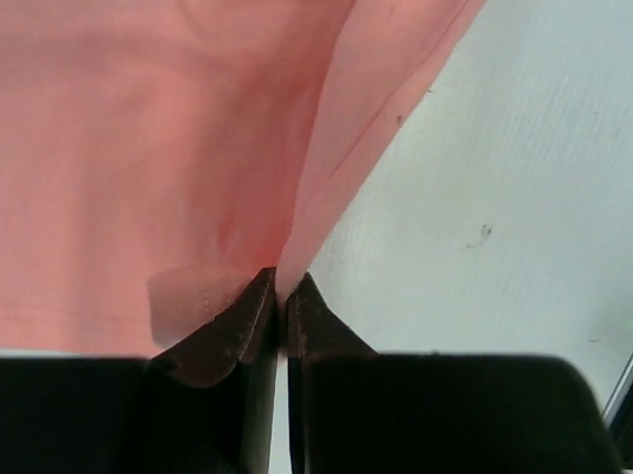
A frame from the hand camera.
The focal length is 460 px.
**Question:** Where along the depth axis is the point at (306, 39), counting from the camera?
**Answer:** I'd estimate 20.1 cm.

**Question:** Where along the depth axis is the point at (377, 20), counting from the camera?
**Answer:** I'd estimate 18.8 cm.

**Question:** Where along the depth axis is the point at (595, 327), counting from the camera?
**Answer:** I'd estimate 29.8 cm.

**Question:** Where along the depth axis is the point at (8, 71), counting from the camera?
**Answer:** I'd estimate 18.6 cm.

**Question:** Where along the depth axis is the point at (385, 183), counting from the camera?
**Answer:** I'd estimate 23.7 cm.

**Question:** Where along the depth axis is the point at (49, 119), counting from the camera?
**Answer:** I'd estimate 19.6 cm.

